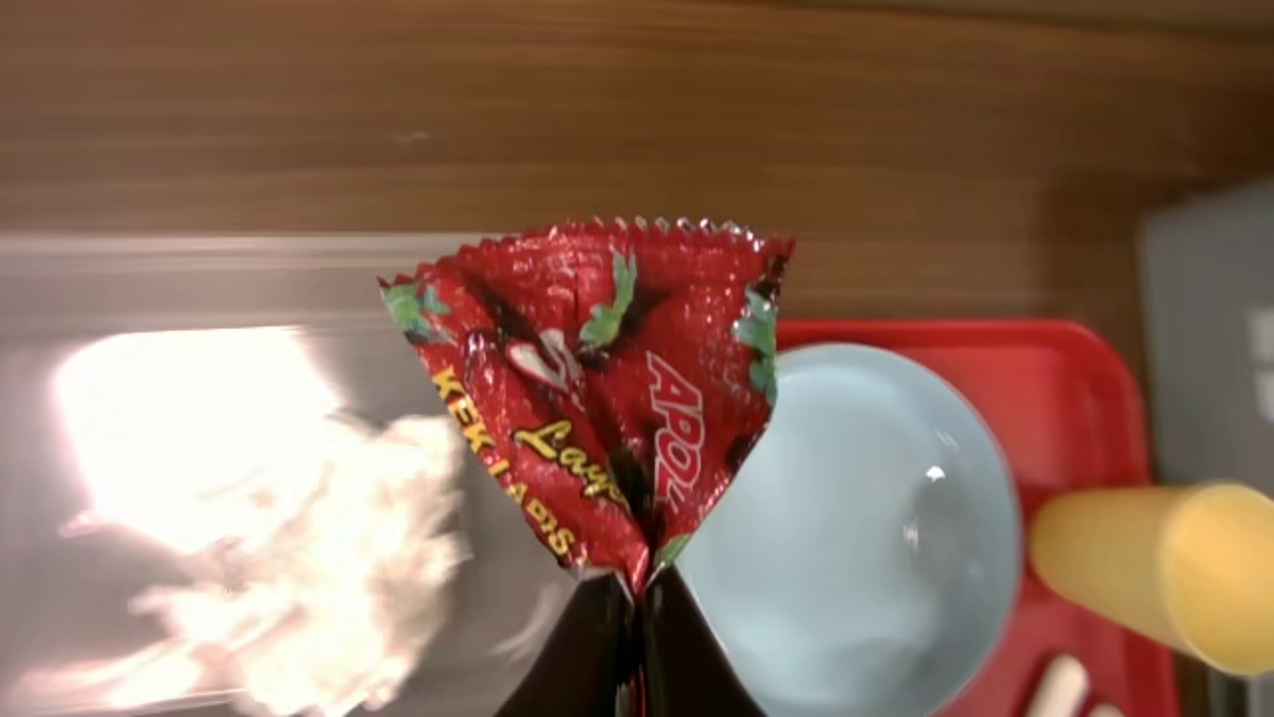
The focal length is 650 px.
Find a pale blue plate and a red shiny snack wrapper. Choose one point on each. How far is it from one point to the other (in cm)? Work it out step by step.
Pale blue plate: at (850, 558), depth ≈ 32.4 cm
Red shiny snack wrapper: at (586, 327), depth ≈ 10.0 cm
Offset in the image plane ≈ 15.5 cm
Depth offset = 32.4 - 10.0 = 22.4 cm
Total distance = sqrt(offset in the image plane^2 + depth offset^2) = sqrt(15.5^2 + 22.4^2) = 27.2 cm
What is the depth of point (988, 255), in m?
0.365
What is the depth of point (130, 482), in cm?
27.4
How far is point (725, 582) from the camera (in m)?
0.311
